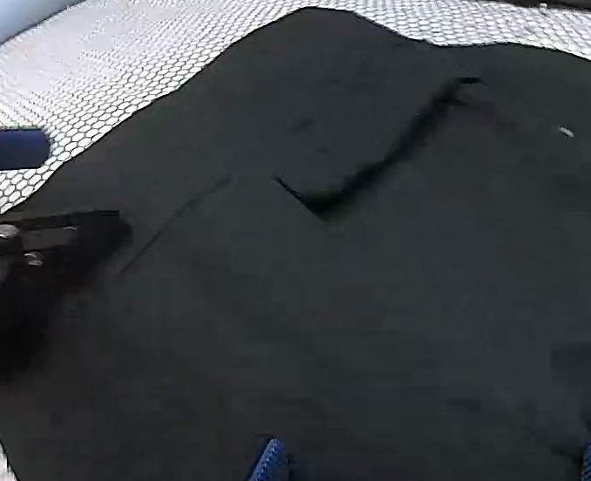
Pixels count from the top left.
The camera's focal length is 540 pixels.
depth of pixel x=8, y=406 15.4 centimeters
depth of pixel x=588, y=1 38.9 centimeters
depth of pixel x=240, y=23 47.1 centimeters
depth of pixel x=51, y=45 53.9 centimeters
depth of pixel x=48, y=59 50.5 centimeters
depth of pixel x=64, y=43 53.4 centimeters
